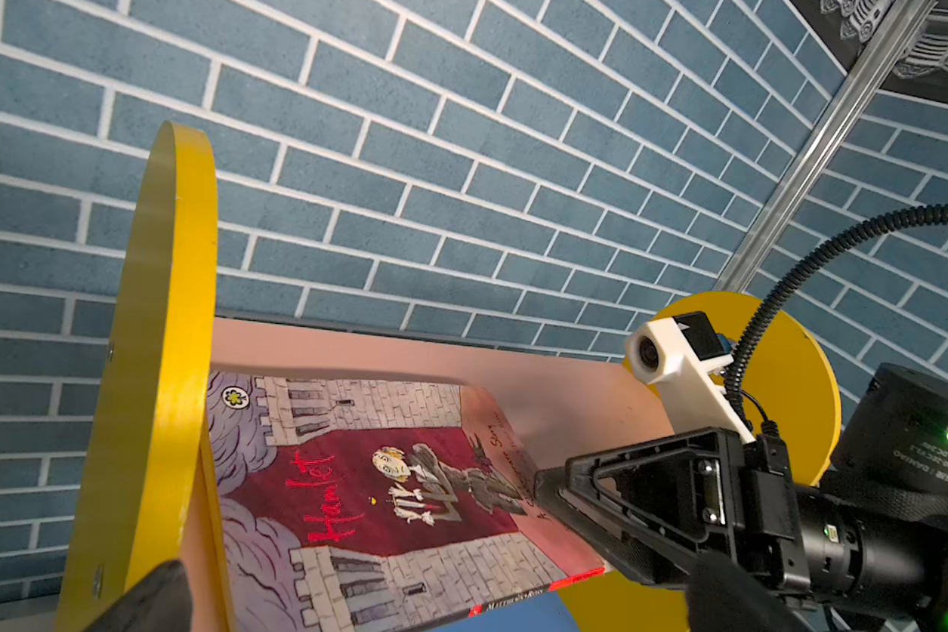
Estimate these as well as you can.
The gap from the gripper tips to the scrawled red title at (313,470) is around 15.7 centimetres.
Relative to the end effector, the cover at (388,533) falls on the left.
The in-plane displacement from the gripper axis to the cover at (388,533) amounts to 2.3 centimetres to the left and 11.1 centimetres down.
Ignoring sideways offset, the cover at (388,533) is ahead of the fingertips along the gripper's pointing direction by 9.2 centimetres.
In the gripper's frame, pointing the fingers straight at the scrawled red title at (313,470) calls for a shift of 5.9 centimetres to the left and 9.5 centimetres down.
